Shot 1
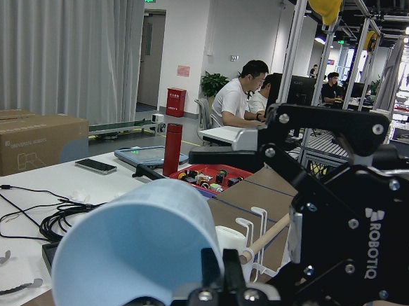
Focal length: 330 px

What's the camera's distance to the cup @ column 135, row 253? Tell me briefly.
Somewhere near 0.20 m.
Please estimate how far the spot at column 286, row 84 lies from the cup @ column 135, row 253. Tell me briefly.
Somewhere around 1.18 m.
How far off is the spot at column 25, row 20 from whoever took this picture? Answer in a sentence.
It's roughly 3.26 m from the lens.
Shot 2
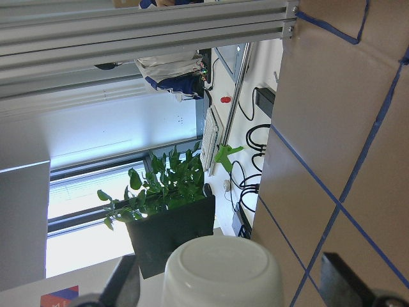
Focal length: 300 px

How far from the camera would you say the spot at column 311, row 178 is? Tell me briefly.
0.56 m or so.
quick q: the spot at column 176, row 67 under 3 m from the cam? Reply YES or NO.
YES
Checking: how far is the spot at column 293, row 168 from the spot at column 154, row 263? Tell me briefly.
About 0.82 m, straight-line.
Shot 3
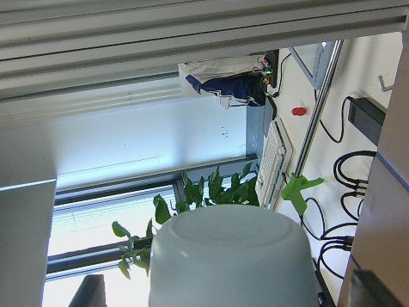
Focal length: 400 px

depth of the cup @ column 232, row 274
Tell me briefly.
About 0.12 m from the camera.
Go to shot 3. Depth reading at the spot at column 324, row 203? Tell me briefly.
Maybe 1.02 m.
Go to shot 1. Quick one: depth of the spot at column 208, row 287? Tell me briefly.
Looks like 0.12 m.
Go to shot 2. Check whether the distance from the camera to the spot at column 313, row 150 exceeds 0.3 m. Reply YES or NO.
YES
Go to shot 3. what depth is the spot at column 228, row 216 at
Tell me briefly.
Somewhere near 0.14 m.
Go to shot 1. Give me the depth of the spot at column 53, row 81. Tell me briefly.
About 3.66 m.
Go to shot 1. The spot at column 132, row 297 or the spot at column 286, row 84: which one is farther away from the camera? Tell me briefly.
Probably the spot at column 286, row 84.
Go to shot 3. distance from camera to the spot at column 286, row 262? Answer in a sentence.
It's about 0.13 m away.
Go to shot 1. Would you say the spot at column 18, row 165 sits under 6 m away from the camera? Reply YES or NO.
YES
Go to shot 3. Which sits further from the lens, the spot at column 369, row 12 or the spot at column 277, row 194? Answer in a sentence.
That would be the spot at column 277, row 194.
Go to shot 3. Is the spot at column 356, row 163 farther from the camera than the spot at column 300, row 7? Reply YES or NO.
YES
